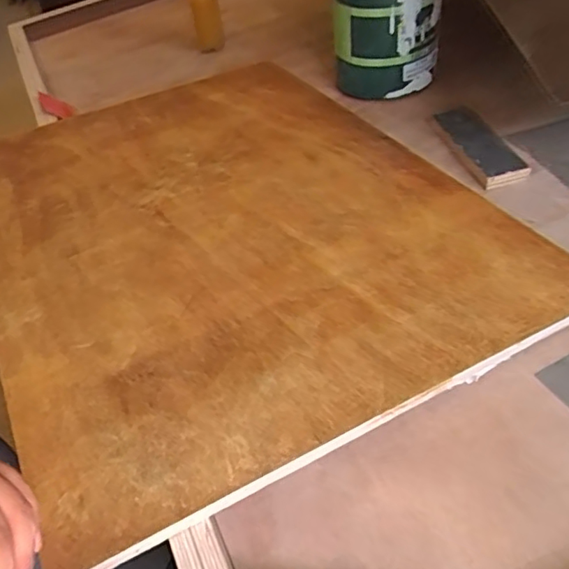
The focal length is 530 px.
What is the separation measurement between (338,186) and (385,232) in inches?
4.34

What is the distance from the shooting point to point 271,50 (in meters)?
1.091

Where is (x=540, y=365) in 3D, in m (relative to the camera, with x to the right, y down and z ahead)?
(0.236, 0.076, 0.510)

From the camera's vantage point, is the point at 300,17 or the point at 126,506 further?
the point at 300,17

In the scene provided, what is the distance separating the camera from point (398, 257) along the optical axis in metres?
0.601

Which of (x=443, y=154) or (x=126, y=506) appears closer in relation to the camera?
(x=126, y=506)

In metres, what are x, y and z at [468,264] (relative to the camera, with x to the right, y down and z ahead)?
(0.196, -0.021, 0.588)

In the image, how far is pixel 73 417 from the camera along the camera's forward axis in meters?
0.465

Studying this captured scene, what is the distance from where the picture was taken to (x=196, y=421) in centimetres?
45.9

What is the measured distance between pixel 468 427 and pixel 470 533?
90 millimetres

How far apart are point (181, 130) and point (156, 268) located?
33.3 centimetres

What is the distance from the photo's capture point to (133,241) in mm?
635

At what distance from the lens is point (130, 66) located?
121.8cm

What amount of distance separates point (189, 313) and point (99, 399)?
127 millimetres

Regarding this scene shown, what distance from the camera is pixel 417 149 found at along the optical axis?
0.764m

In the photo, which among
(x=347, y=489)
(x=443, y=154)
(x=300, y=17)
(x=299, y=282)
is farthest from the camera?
(x=300, y=17)

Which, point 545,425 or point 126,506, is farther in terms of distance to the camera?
point 545,425

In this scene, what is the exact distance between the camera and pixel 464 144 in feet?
2.542

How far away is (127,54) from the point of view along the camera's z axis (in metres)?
1.232

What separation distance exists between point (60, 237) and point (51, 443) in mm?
287

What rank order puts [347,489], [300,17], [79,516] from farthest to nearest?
[300,17]
[347,489]
[79,516]

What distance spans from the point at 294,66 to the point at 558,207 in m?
0.574

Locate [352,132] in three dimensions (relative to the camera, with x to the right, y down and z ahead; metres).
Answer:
(0.097, -0.221, 0.795)
